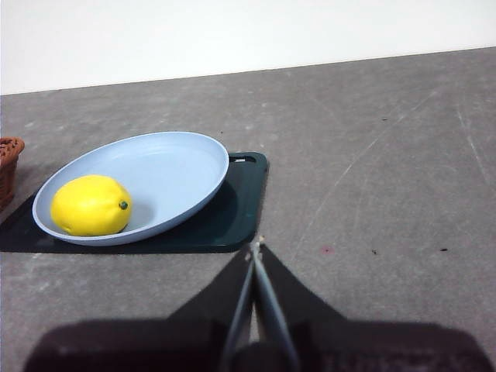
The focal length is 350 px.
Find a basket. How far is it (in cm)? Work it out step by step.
Pixel: (11, 145)
Endpoints: (12, 137), (12, 198)
Size in the image = 198 − 137 = 61 px
Physical size ≈ 7.2 cm
Depth = focal length × physical size ÷ size in the image = 350 × 7.2 ÷ 61 = 41.3 cm
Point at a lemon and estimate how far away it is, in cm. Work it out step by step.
Pixel: (91, 205)
Endpoints: (91, 174), (91, 235)
Size in the image = 235 − 174 = 61 px
Physical size ≈ 5.5 cm
Depth = focal length × physical size ÷ size in the image = 350 × 5.5 ÷ 61 = 31.6 cm
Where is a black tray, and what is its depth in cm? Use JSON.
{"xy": [225, 225], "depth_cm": 32.6}
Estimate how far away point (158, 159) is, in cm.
42.8
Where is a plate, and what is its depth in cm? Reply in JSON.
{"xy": [171, 172], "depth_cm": 40.4}
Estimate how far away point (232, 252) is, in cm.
30.5
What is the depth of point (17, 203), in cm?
40.8
